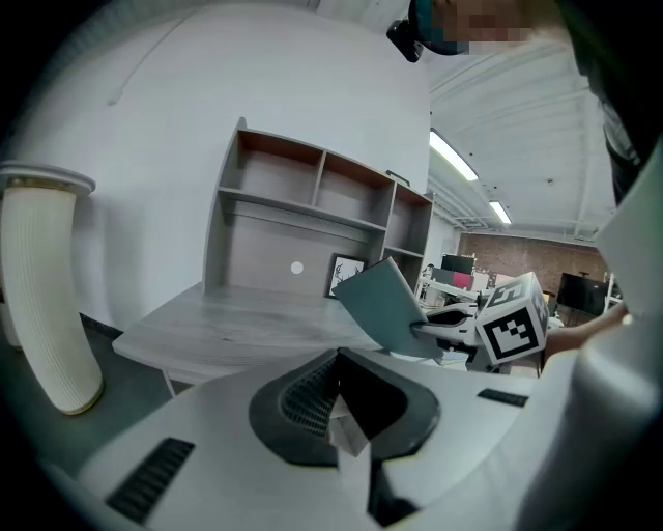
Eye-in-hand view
Find the distance between pixel (425, 200) and the camera. In m, please.
Answer:
0.657
At what distance from the camera does pixel (191, 299) appear in m?
Answer:
0.358
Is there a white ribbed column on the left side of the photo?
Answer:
Yes, a white ribbed column stands on the left.
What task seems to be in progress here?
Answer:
Placing or removing a book at a desk shelf
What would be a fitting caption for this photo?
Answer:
Gripper holding a book near a desk hutch
I need to know which is nearer the camera, the book near (378, 308) or pixel (294, 290).
Answer:
book near (378, 308)
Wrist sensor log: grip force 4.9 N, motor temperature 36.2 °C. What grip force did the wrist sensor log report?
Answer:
The reported grip force was 4.9 N.
